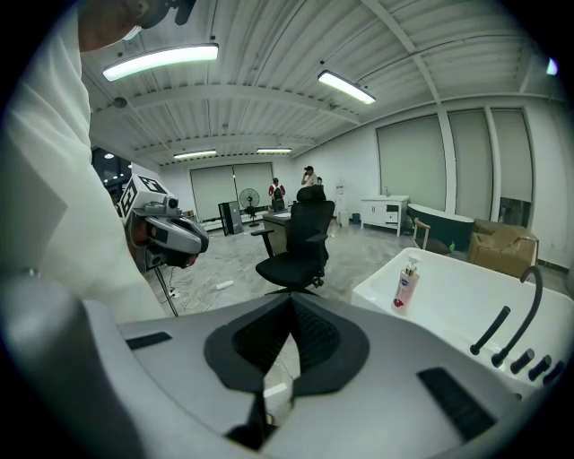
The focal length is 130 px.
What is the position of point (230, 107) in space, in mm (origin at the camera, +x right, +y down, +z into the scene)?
(-1215, -2553, 2198)

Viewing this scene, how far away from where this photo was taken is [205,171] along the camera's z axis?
199.39 inches

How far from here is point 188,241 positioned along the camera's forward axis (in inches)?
6.62

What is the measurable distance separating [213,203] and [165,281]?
433.7cm

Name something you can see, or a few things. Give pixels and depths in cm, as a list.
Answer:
- bottle [405,284]: 38.3 cm

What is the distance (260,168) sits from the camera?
6013 mm

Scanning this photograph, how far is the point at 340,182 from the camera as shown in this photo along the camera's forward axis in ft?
14.431

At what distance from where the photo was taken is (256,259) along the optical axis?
242.2 centimetres

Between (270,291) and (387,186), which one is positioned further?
(387,186)

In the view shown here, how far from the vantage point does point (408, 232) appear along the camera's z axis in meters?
2.561

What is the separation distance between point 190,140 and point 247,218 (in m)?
3.684

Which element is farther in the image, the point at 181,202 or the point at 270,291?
the point at 181,202

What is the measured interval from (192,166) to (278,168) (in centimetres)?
388.8

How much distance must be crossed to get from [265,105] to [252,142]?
5.544ft

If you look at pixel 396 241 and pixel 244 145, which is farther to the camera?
pixel 244 145

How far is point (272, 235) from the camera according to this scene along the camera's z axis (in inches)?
83.12

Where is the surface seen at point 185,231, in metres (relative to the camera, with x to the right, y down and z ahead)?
(-0.151, 0.007, 0.172)

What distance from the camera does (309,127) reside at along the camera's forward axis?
369.8cm
